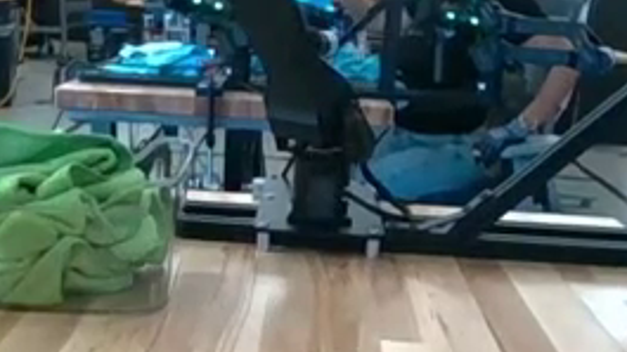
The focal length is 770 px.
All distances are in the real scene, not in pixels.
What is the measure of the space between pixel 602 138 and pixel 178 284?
16.58 inches

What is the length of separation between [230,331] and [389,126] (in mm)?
1300

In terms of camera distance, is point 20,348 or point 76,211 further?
point 76,211

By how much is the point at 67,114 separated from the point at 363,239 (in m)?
1.276

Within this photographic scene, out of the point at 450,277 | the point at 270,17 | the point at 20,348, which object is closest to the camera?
the point at 20,348

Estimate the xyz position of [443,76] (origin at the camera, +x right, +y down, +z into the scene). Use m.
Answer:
(0.344, -0.259, 2.102)

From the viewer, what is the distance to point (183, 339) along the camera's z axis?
54.5 centimetres

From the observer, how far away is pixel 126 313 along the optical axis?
0.585 metres

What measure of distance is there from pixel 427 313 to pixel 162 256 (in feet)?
0.731

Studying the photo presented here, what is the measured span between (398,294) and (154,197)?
22.2 cm

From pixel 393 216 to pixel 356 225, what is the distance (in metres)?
0.050

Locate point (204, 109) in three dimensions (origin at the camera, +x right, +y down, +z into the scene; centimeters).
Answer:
(-26.0, -15.4, 184.9)

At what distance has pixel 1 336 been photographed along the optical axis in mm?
528

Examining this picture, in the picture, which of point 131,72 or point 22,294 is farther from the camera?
point 131,72

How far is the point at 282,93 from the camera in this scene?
700 mm

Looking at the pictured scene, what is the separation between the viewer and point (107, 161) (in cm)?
60.6

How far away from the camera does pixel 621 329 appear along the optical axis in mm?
616

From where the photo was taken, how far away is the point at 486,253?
77.2 cm

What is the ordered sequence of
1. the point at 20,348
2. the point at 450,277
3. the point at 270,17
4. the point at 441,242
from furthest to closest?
the point at 441,242, the point at 450,277, the point at 270,17, the point at 20,348

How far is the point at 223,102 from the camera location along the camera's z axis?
1844mm

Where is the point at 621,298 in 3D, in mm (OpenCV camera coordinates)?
(275, 111, 688)

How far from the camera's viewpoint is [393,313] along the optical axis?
24.48 inches

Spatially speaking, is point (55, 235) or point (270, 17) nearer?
point (55, 235)
